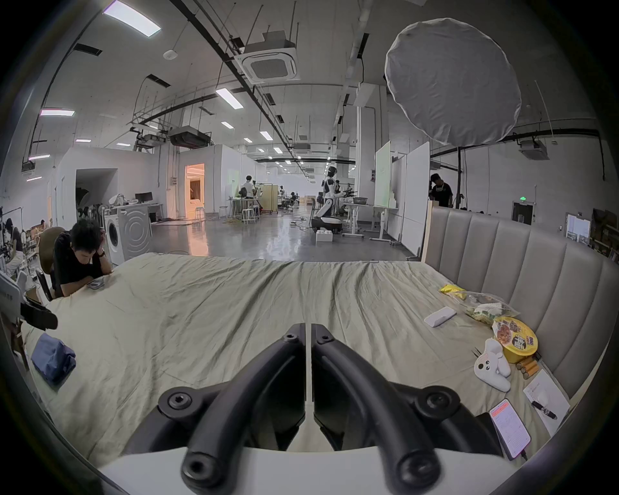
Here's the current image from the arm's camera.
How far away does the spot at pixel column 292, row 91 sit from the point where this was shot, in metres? 4.91
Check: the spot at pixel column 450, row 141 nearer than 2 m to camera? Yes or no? Yes
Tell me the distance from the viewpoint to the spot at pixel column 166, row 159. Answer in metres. 5.16
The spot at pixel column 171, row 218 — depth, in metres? 5.88
